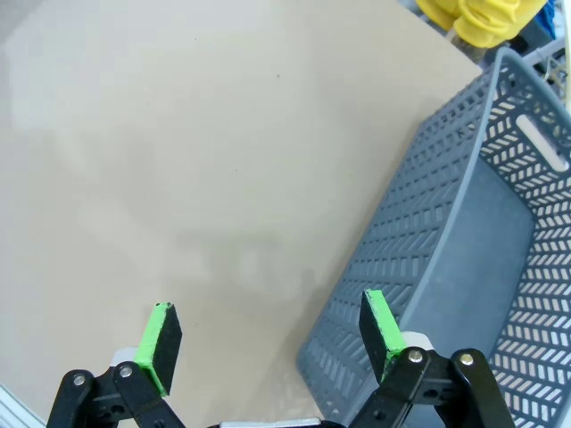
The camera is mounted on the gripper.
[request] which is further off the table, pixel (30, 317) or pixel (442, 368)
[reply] pixel (442, 368)
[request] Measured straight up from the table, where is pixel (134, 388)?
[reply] 0.163 m
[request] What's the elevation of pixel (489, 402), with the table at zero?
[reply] 0.195 m
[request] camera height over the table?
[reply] 0.255 m
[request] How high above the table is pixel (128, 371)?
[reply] 0.156 m
